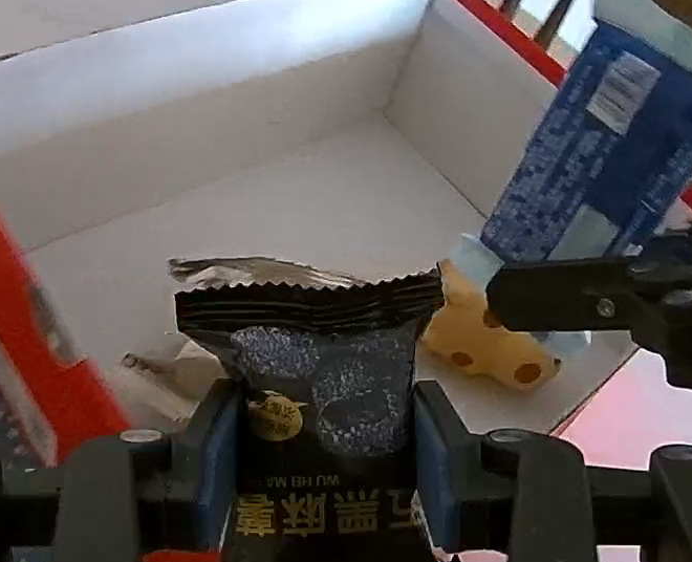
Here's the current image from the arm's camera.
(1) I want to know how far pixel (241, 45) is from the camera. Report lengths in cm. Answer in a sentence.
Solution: That's 33.9 cm.
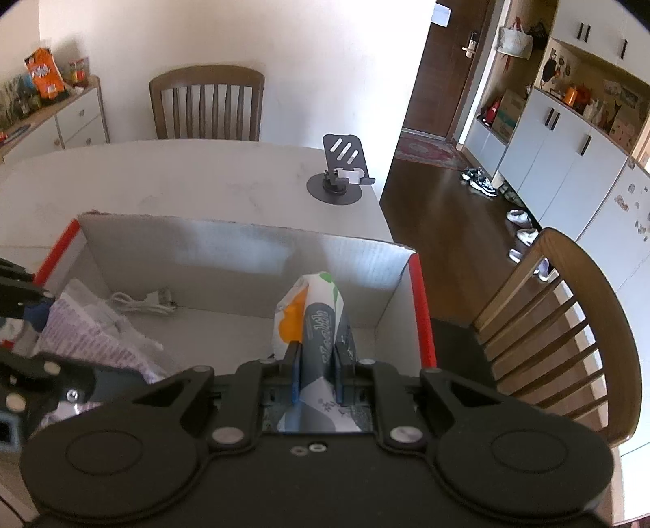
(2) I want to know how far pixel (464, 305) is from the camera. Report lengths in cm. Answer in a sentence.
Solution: That's 135.5 cm.
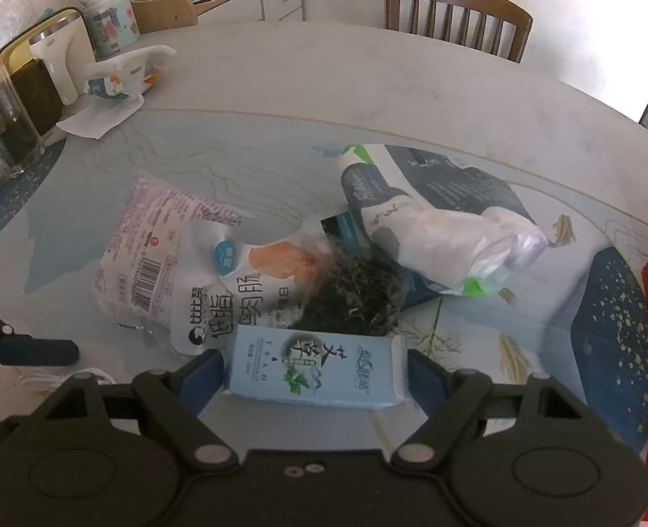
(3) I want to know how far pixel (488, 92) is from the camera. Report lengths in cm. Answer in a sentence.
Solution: That's 34.1 cm.
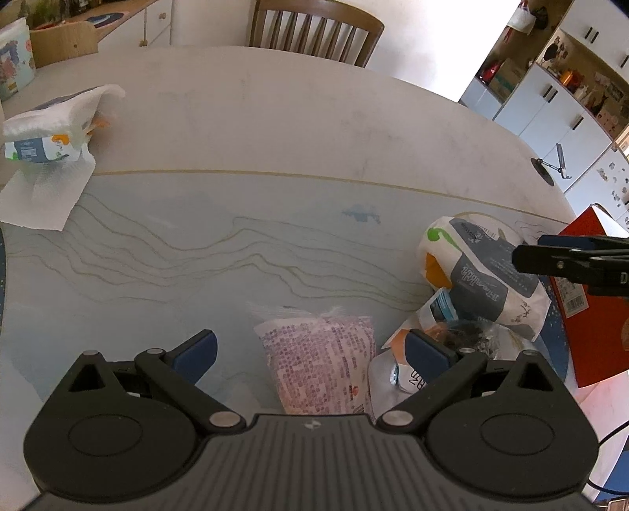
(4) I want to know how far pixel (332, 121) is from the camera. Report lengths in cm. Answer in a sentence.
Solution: That's 31.9 cm.
